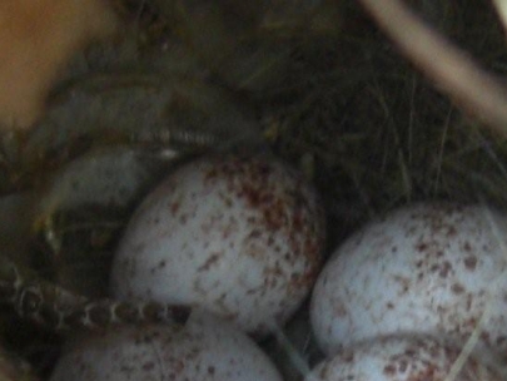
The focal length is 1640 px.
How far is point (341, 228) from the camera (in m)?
0.145
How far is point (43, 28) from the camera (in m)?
0.129
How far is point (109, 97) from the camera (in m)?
0.138
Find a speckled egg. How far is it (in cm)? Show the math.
Position in the image: (167, 367)
Endpoints: (54, 370), (274, 367)
Apparent size = sqrt((274 - 54)^2 + (370 - 367)^2) = 220 px
Physical size ≈ 1.7 cm
Distance from the camera = focal length * physical size / apparent size = 1640 * 1.7 / 220 = 12.7 cm
